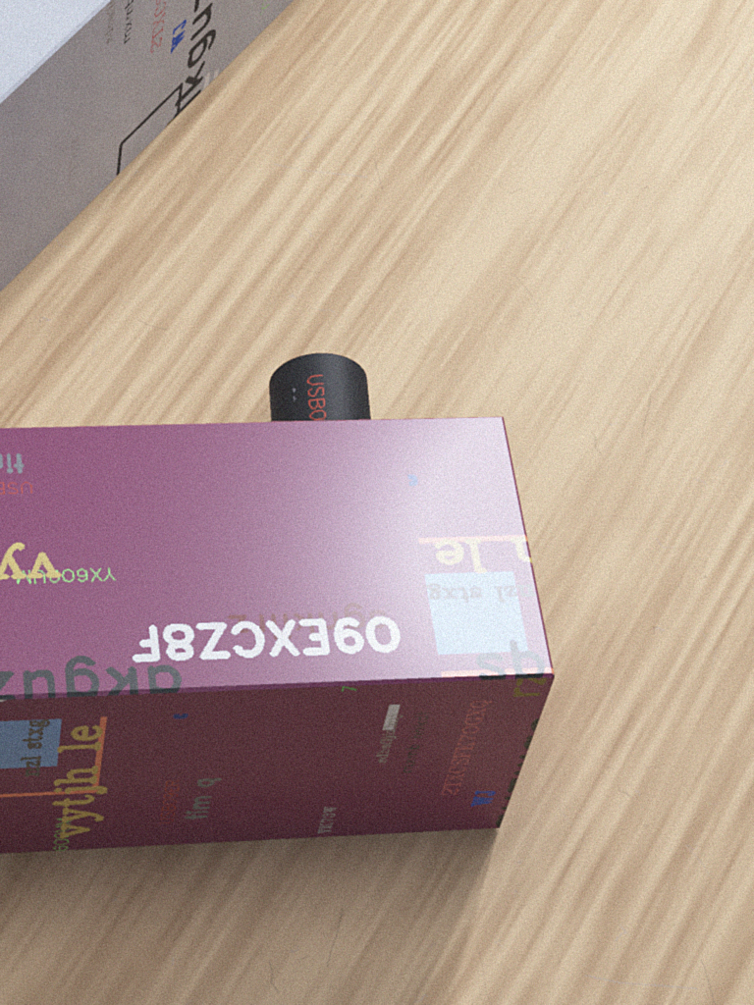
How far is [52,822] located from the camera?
65.2 cm

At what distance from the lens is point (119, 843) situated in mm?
665

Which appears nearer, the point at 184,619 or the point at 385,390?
the point at 184,619

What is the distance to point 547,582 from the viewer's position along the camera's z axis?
72.9 centimetres

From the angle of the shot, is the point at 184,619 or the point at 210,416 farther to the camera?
the point at 210,416

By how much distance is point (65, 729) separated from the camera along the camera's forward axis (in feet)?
2.03

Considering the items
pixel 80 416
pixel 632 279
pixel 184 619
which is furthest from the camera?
pixel 632 279

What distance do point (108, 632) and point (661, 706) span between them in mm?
163

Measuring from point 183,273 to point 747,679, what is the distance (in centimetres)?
19.0

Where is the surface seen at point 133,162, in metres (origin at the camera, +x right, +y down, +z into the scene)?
(-0.069, -0.096, 0.793)

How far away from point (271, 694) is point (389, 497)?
0.06m

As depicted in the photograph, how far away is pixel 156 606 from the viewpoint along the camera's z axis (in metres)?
0.62

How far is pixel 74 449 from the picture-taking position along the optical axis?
64.4cm

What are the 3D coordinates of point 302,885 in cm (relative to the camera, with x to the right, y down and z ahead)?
(-1.8, 9.1, 66.8)

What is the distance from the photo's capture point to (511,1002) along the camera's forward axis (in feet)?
2.16

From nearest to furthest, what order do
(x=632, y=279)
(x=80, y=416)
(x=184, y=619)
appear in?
(x=184, y=619)
(x=80, y=416)
(x=632, y=279)

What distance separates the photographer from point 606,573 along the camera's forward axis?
73.4 cm

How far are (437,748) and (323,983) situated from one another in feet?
0.20

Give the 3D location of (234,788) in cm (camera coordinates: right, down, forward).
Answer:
(-3.3, 6.6, 65.0)

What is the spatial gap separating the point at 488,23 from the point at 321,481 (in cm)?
24.4

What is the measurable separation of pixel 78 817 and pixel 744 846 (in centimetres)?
16.5

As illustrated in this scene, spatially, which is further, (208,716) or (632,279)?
(632,279)

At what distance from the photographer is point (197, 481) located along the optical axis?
644 mm
